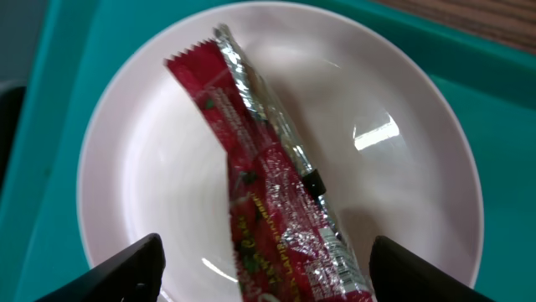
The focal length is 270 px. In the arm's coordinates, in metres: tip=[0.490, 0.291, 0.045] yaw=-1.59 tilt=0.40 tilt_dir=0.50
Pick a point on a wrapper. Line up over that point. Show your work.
Wrapper: at (296, 264)
Spot straight below the gripper: (277, 224)
Error right in the image ≈ 0.009 m
Error up in the image ≈ -0.020 m
Image right, in the arm's axes = (cos(yaw), sin(yaw)) = (cos(-1.59), sin(-1.59)) = (-0.019, -1.000)
Image up, in the arm's axes = (-sin(yaw), cos(yaw)) = (1.000, -0.019)
Move = error right · image right + error up · image up = 0.009 · (-0.019, -1.000) + (-0.020) · (1.000, -0.019) = (-0.020, -0.009) m
Target = tip + move = (0.490, 0.291) + (-0.020, -0.009) = (0.470, 0.282) m
Distance to move = √((-0.020)² + (-0.009)²) = 0.022 m
Lined up before moving (within 0.02 m)? 0.022 ≥ 0.02, so no
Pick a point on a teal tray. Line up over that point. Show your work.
Teal tray: at (95, 30)
Spot straight below the gripper: (277, 224)
Error right in the image ≈ -0.114 m
Error up in the image ≈ 0.099 m
Image right, in the arm's axes = (cos(yaw), sin(yaw)) = (cos(-1.59), sin(-1.59)) = (-0.019, -1.000)
Image up, in the arm's axes = (-sin(yaw), cos(yaw)) = (1.000, -0.019)
Move = error right · image right + error up · image up = -0.114 · (-0.019, -1.000) + 0.099 · (1.000, -0.019) = (0.101, 0.112) m
Target = tip + move = (0.490, 0.291) + (0.101, 0.112) = (0.591, 0.403) m
Distance to move = √(0.101² + 0.112²) = 0.151 m
Lined up before moving (within 0.02 m)? 0.151 ≥ 0.02, so no
